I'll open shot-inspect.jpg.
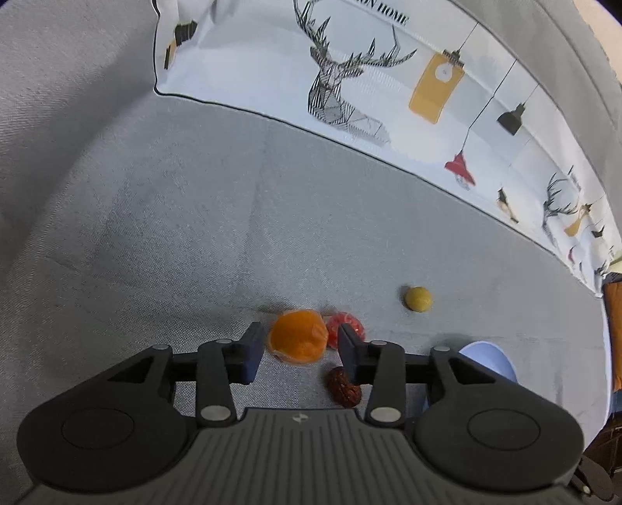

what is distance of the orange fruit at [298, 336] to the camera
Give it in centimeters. 18.1
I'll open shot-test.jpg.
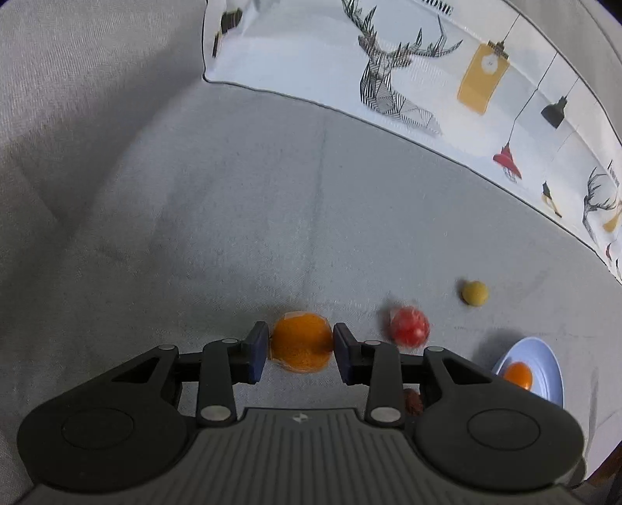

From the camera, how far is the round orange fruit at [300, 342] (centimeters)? 14.2
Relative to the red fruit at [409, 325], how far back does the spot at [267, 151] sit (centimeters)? 4.1
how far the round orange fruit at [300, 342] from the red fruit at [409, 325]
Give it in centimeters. 9.8
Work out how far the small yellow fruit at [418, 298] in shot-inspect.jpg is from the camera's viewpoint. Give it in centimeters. 26.6
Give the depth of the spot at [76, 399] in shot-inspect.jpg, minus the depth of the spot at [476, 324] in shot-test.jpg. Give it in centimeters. -19.8
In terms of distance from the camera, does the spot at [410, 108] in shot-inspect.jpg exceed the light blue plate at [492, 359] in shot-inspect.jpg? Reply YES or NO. YES
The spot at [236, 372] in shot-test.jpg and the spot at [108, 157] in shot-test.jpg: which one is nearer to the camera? spot at [236, 372] in shot-test.jpg
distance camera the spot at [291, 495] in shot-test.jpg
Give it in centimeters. 3.8
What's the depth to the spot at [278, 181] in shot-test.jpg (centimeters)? 23.1
